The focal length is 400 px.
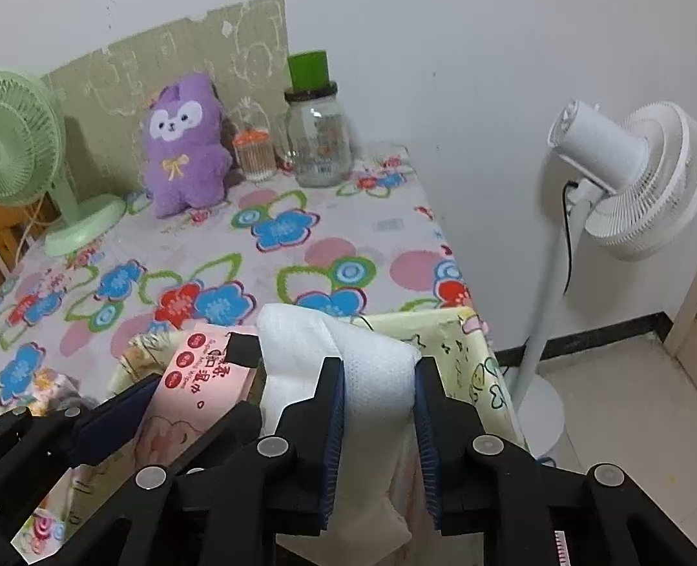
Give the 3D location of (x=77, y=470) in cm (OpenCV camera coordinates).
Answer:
(-13.2, 9.1, 14.4)

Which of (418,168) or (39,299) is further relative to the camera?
(418,168)

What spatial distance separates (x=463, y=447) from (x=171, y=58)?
694 millimetres

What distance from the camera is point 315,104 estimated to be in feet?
1.578

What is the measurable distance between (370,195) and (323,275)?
0.549 feet

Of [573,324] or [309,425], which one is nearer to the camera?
[309,425]

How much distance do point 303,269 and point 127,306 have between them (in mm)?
209

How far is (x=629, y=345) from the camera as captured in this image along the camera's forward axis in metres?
1.085

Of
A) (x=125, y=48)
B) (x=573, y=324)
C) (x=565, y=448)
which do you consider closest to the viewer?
(x=125, y=48)

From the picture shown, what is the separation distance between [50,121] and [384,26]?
20.55 inches

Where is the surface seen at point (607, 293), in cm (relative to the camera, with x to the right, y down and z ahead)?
(72.0, 3.4, 94.4)

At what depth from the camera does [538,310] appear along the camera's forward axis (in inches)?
37.01

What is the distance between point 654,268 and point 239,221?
1.084 m

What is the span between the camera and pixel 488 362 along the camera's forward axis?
0.170 metres

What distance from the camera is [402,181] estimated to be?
0.539 meters

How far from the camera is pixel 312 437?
0.280 feet

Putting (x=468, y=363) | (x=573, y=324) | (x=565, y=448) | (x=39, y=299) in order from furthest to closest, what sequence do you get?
(x=573, y=324), (x=565, y=448), (x=39, y=299), (x=468, y=363)

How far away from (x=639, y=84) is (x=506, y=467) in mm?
863

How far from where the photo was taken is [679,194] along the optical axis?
1.320 ft

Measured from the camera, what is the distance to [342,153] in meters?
0.532

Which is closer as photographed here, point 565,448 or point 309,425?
point 309,425

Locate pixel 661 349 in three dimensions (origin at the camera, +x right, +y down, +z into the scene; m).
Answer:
(1.056, 0.239, 1.035)

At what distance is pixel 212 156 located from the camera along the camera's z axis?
21.35 inches
